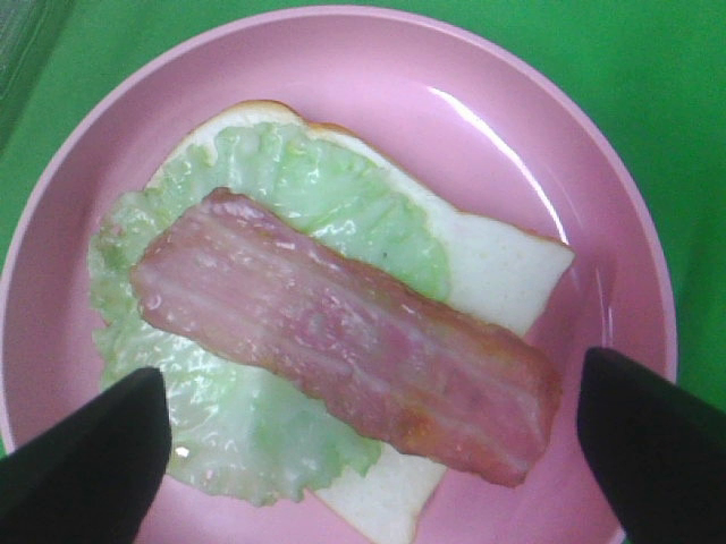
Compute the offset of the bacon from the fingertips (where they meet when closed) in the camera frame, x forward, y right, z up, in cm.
(4.8, 2.0, -0.7)
